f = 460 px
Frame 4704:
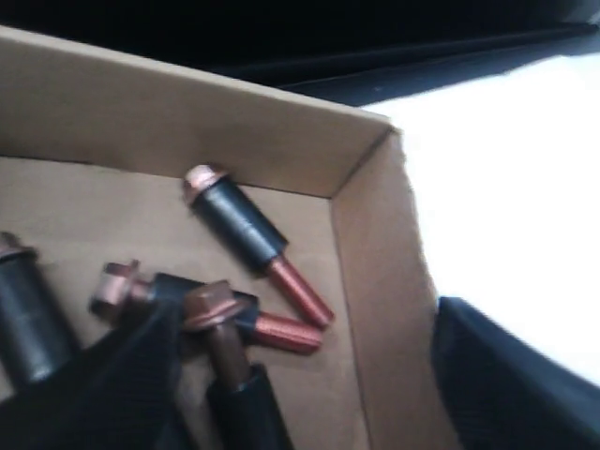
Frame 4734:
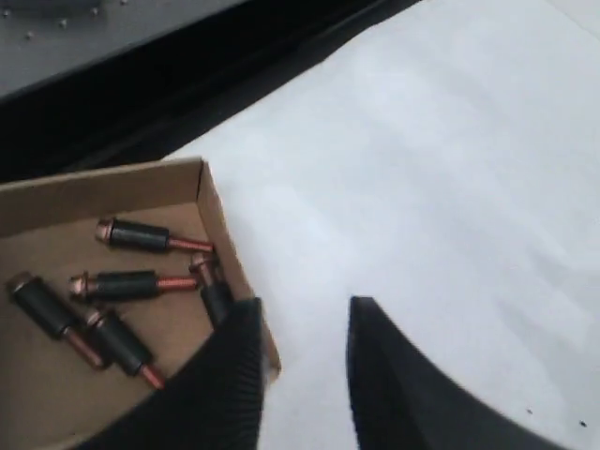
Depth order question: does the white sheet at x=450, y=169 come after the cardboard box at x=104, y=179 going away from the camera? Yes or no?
Yes
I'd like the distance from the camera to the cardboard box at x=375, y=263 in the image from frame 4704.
164 millimetres
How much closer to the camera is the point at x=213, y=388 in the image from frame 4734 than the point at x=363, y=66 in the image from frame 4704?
207 millimetres
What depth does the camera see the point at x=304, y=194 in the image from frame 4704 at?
199 millimetres
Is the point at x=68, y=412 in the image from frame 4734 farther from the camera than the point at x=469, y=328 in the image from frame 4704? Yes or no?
Yes
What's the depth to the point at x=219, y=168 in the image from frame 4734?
368 millimetres
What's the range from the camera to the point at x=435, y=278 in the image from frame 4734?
374 millimetres
